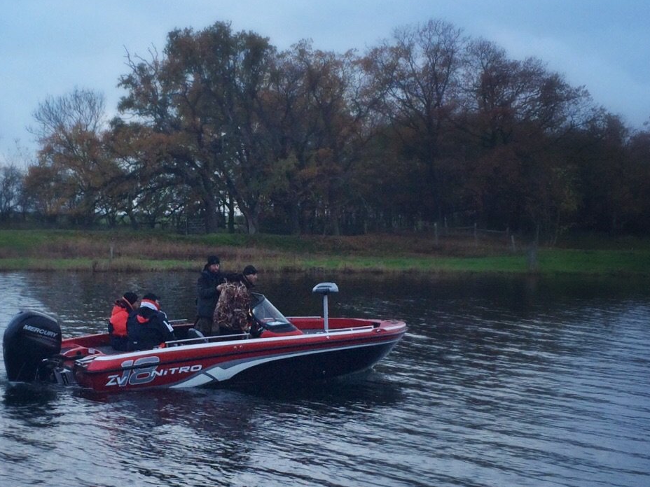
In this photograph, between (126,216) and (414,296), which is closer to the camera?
(414,296)

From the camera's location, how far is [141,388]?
11.9 meters

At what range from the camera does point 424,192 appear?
56959 millimetres

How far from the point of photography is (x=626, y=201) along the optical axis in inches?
2223

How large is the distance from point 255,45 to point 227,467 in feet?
146

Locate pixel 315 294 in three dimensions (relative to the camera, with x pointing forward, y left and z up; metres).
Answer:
(25.96, 0.30, -1.66)

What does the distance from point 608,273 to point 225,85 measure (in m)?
26.0

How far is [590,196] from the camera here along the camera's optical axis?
57.7 meters

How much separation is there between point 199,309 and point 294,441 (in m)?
4.06

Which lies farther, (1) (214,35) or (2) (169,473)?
(1) (214,35)

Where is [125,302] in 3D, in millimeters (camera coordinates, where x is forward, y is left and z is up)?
(12794, 3169, -941)

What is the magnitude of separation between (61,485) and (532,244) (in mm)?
38073

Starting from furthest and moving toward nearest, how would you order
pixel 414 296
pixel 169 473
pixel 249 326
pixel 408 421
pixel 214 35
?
pixel 214 35, pixel 414 296, pixel 249 326, pixel 408 421, pixel 169 473

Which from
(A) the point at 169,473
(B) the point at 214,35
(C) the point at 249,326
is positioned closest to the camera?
(A) the point at 169,473

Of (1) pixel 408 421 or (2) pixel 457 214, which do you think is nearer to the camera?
(1) pixel 408 421

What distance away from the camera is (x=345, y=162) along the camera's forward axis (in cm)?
5413

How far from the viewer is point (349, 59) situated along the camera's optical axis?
171 ft

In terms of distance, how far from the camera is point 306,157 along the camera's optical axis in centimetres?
5310

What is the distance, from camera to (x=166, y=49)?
50846 mm

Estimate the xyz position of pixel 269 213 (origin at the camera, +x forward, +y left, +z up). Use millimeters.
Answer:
(56189, 3882, 2075)

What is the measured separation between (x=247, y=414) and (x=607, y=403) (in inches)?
211

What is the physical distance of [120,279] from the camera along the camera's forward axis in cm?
3001

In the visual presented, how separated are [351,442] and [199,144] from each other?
1681 inches
